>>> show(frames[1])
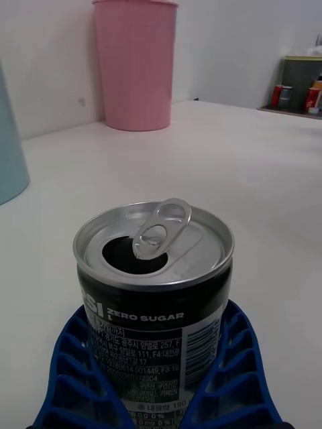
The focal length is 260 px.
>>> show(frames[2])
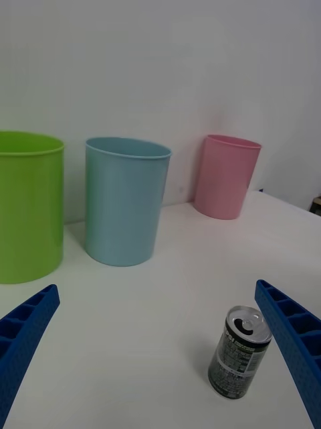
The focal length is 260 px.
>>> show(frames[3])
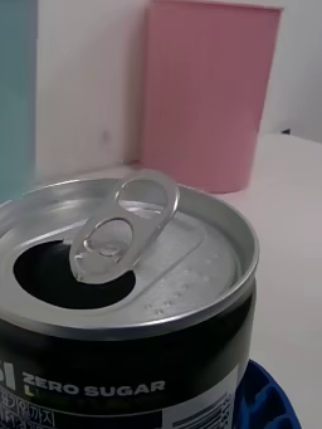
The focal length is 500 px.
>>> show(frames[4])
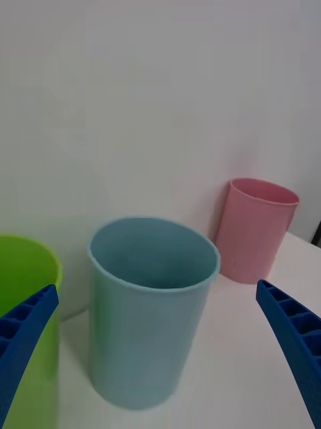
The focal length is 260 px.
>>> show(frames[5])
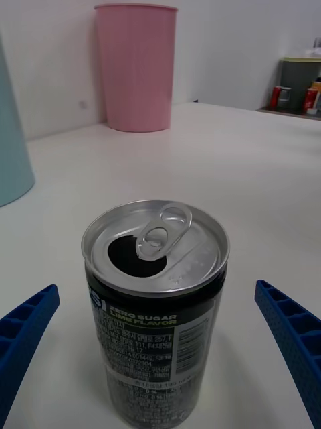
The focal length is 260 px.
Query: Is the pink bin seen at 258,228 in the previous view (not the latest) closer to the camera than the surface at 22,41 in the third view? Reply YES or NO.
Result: NO
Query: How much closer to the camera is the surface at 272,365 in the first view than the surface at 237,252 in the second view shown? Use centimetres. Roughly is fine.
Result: 48
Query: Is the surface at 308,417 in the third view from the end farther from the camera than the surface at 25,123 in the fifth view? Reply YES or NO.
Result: NO
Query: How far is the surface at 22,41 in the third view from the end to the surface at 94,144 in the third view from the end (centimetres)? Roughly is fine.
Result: 36
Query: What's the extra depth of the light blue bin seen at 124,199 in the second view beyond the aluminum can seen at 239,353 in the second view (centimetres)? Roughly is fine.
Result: 17
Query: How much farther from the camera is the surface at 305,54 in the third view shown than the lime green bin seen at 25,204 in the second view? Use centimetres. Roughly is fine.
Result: 55
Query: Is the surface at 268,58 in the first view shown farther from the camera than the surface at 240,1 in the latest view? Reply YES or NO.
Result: YES
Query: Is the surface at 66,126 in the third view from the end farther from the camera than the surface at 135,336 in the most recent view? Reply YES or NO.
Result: YES
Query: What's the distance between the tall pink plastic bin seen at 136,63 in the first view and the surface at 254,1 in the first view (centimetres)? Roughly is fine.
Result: 77
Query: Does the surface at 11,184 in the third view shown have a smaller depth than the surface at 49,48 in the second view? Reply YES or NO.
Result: YES
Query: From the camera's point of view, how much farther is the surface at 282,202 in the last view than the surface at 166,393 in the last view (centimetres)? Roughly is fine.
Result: 21
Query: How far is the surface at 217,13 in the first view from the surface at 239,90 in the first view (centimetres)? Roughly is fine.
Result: 37
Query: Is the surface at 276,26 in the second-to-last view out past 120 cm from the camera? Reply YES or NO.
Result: NO
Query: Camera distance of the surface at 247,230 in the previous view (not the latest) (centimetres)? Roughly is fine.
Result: 60
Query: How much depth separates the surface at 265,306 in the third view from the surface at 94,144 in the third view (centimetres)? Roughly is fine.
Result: 24
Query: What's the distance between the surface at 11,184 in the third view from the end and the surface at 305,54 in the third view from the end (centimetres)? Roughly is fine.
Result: 78
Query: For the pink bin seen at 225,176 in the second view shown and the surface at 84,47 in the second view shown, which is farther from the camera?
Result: pink bin seen at 225,176 in the second view shown
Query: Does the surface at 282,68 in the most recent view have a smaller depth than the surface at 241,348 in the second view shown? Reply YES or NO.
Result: NO
